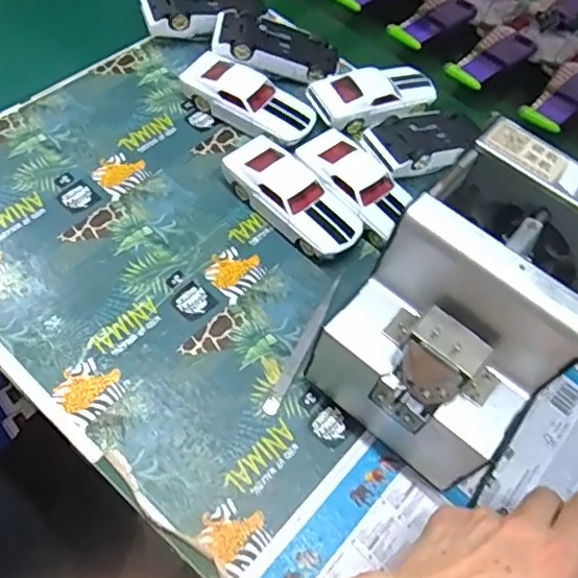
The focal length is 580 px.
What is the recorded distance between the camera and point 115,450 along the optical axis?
1.265 ft

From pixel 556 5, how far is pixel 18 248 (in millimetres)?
646

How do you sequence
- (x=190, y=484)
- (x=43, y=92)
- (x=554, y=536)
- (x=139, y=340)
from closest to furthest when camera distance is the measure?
(x=554, y=536)
(x=190, y=484)
(x=139, y=340)
(x=43, y=92)

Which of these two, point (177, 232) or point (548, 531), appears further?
point (177, 232)

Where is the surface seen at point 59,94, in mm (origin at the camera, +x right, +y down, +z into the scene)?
(-217, -184, 549)

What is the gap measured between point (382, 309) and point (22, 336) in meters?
0.259

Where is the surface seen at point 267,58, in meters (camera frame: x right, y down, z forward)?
(-0.021, -0.224, 0.569)

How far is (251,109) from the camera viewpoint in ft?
1.752

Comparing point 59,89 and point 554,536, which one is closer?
point 554,536

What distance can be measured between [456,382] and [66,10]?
576 mm

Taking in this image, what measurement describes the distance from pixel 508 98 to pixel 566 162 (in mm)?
326

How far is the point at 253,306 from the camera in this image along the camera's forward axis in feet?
1.500

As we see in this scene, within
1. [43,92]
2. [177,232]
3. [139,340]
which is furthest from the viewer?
[43,92]

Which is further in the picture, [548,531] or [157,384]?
[157,384]

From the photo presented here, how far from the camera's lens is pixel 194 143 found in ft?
1.769

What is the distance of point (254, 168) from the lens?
0.490 m

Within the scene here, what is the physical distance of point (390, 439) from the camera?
0.409 m

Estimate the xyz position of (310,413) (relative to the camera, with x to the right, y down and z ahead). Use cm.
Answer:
(1.5, 8.9, 41.7)

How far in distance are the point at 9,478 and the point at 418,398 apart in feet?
1.377

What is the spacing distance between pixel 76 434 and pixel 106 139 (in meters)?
0.274

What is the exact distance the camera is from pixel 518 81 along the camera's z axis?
660 mm

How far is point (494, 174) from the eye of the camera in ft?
1.258

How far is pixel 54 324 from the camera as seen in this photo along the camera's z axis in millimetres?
427
